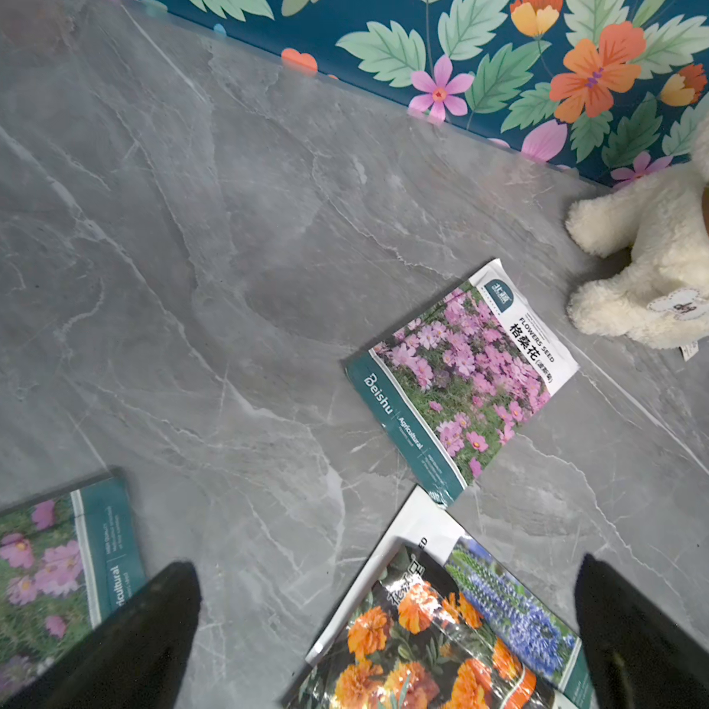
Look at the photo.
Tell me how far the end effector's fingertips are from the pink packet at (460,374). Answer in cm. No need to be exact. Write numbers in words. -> twenty-two centimetres
